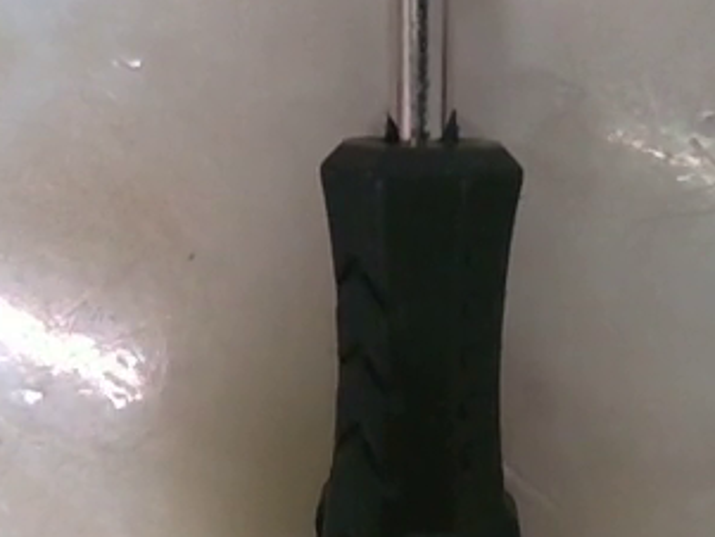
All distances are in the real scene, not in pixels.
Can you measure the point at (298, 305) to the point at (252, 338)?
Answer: 0.005 m
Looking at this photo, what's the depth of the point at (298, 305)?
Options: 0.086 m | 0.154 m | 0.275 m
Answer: 0.086 m
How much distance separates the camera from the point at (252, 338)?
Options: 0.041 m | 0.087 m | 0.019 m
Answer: 0.087 m
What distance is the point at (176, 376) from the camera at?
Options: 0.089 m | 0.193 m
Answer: 0.089 m
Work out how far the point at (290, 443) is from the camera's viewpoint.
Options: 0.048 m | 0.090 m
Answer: 0.090 m
